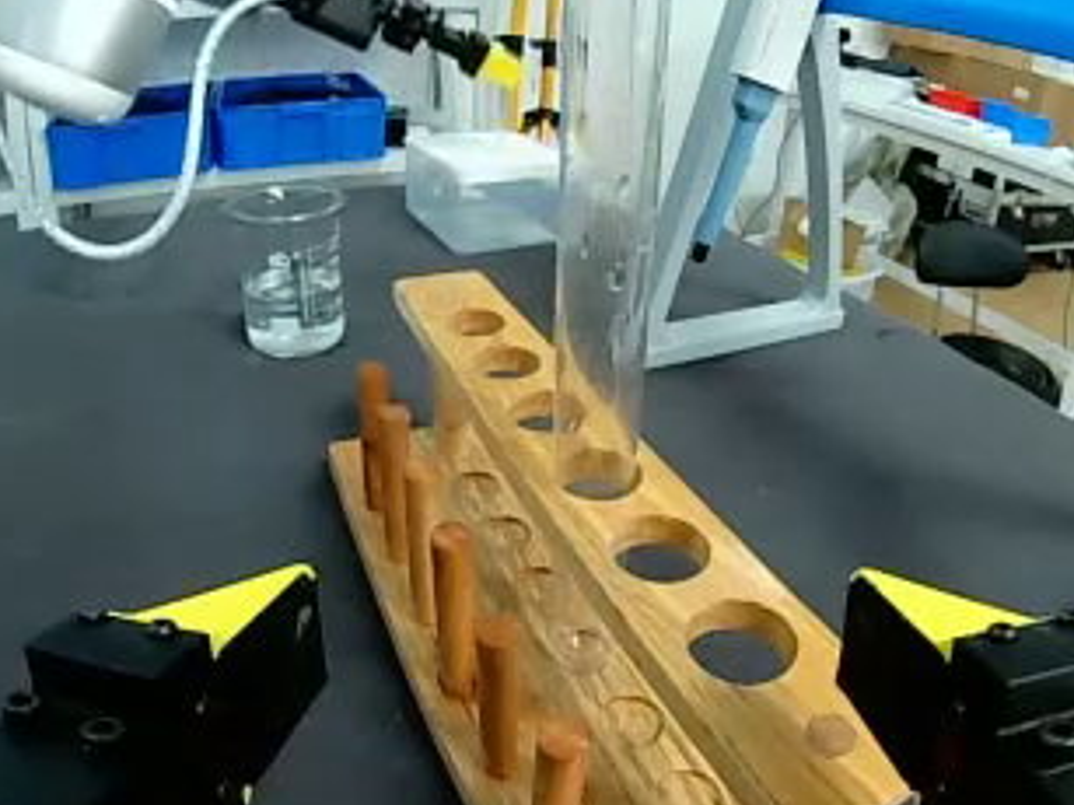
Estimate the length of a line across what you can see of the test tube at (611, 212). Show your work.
Physical span: about 2.1 cm
Edge pixels: (559, 210), (657, 215)
Apparent span = sqrt((657 - 559)^2 + (215 - 210)^2) = 98 px
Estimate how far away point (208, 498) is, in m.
0.277
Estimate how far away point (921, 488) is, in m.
0.318
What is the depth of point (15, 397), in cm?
31.8
